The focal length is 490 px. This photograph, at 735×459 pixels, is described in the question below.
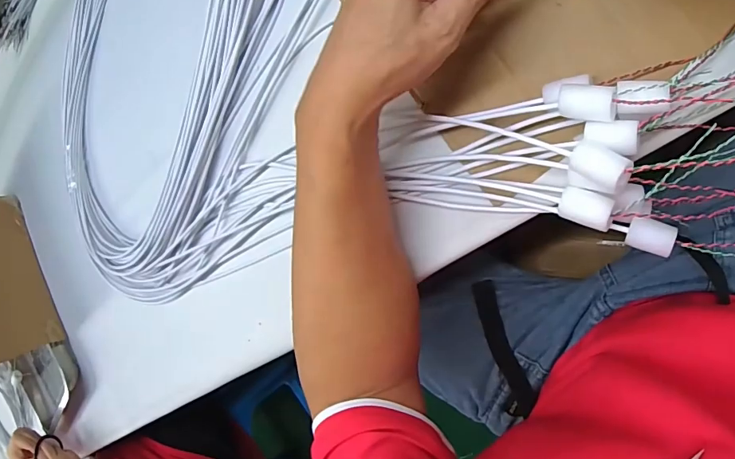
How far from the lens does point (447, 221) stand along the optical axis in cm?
35.3

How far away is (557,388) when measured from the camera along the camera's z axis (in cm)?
39.6

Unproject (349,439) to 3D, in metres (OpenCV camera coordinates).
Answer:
(-0.019, 0.139, 0.309)

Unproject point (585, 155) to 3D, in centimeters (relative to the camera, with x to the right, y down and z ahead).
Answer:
(12.2, -4.3, 25.4)

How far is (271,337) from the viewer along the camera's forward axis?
454 millimetres

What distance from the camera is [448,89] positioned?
341mm

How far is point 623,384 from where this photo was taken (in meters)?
0.318

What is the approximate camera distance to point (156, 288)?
1.651ft

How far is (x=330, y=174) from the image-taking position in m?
0.285

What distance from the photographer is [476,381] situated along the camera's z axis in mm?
507

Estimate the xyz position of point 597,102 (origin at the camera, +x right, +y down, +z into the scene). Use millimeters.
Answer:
(131, -75, 256)

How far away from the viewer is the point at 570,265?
578mm
